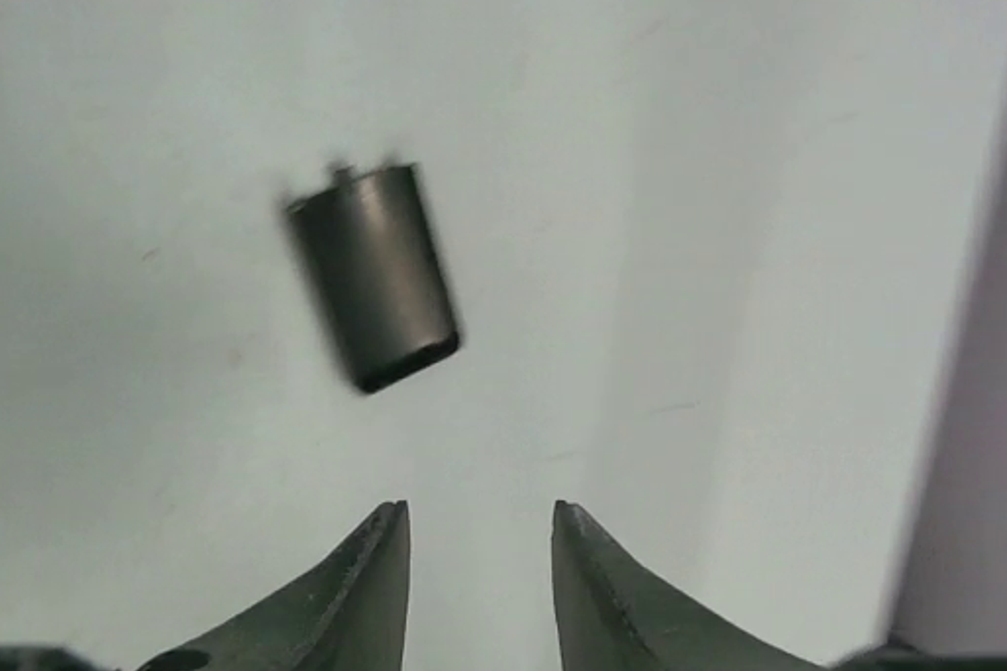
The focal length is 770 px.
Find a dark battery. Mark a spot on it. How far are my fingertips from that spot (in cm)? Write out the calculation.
Where the fingertips would meet: at (479, 517), depth ≈ 14.9 cm
Dark battery: at (366, 240), depth ≈ 20.7 cm
Ahead = object depth − fingertip depth = 20.7 − 14.9 = 5.8 cm
Right of the fingertips ≈ -3.1 cm
Down from the fingertips ≈ -6.8 cm
Distance = √(ahead² + right² + down²) = √(5.8² + (-3.1)² + (-6.8)²) = 9.5 cm
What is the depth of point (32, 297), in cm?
17.7
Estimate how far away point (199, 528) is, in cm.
21.7
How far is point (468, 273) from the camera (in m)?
0.239
